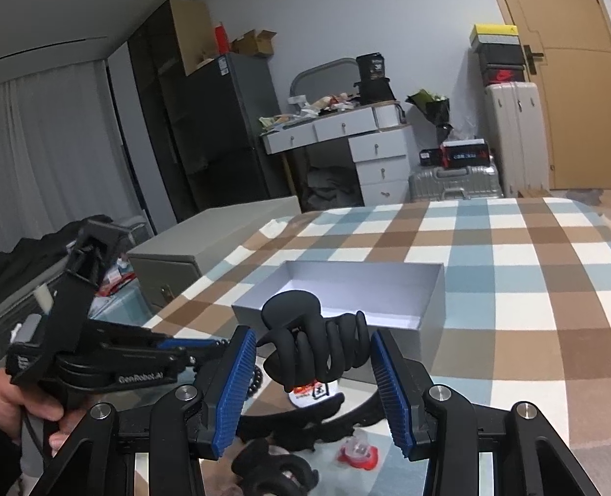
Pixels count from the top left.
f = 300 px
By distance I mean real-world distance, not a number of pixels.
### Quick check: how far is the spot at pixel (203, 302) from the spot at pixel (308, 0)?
241.9 centimeters

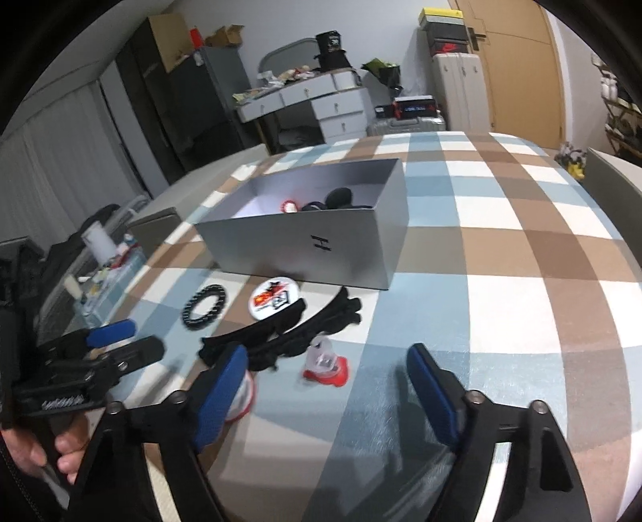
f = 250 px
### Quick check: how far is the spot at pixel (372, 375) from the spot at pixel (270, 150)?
220.3 centimeters

